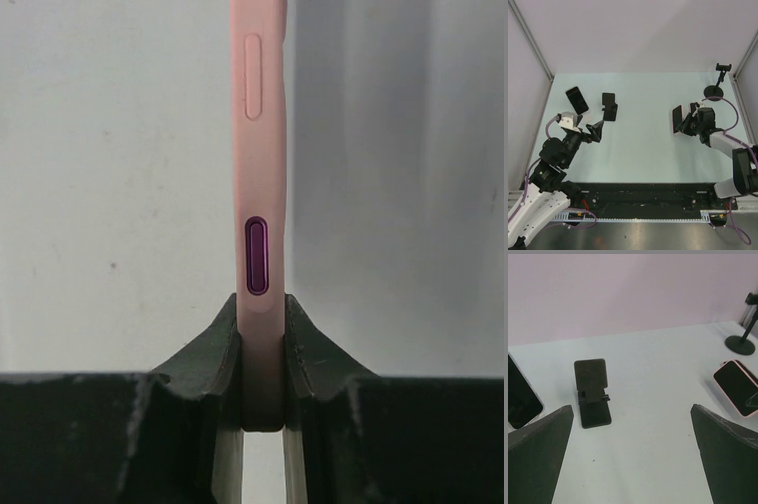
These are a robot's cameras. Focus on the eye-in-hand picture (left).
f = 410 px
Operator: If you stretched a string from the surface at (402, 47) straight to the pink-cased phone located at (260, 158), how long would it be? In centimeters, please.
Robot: 10.7 centimeters
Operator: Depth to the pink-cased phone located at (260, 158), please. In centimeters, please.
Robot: 9.2 centimeters
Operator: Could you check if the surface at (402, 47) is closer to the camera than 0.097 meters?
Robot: No
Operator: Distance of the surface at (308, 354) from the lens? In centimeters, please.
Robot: 8.8 centimeters
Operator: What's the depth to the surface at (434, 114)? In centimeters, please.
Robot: 15.6 centimeters
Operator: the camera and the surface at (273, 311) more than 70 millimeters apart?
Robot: Yes
